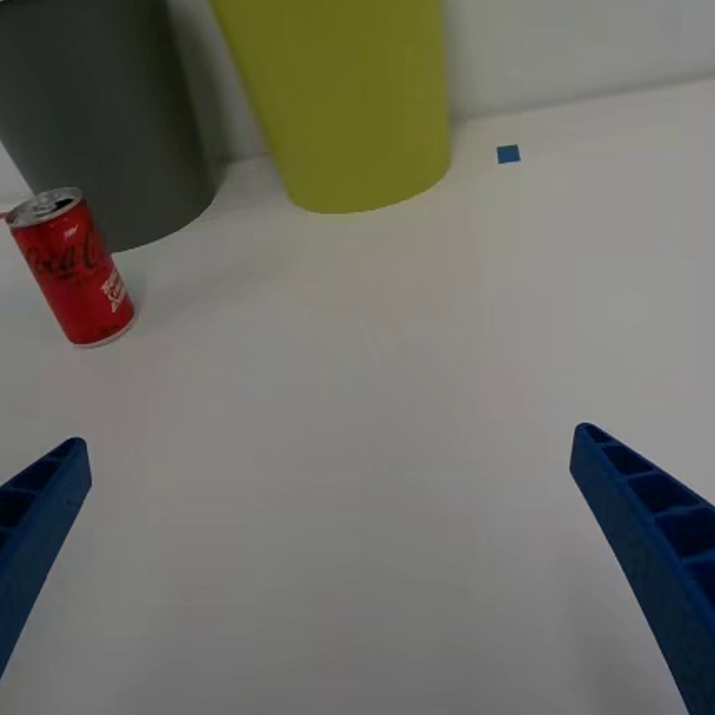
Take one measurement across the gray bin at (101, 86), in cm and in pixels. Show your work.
Actual size ≈ 16.3 cm
Edges: (2, 140), (185, 90)
Size in the image = √((185 - 2)² + (140 - 90)²) = 190 px
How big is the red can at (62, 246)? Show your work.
Actual size ≈ 11.3 cm
Edges: (37, 195), (110, 340)
Size in the image = √((110 - 37)² + (340 - 195)²) = 162 px
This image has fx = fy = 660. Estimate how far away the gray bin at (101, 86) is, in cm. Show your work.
Depth = focal length · actual size / size in the image = 660 · 16.3 / 190 = 56.6 cm
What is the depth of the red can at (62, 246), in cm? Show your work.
Depth = focal length · actual size / size in the image = 660 · 11.3 / 162 = 46.0 cm
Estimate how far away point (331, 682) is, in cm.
23.9
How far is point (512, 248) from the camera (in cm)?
45.9
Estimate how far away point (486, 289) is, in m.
0.423
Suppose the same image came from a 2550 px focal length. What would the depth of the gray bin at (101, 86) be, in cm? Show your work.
Depth = focal length · actual size / size in the image = 2550 · 16.3 / 190 = 218.8 cm
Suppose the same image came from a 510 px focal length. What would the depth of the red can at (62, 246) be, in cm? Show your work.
Depth = focal length · actual size / size in the image = 510 · 11.3 / 162 = 35.6 cm
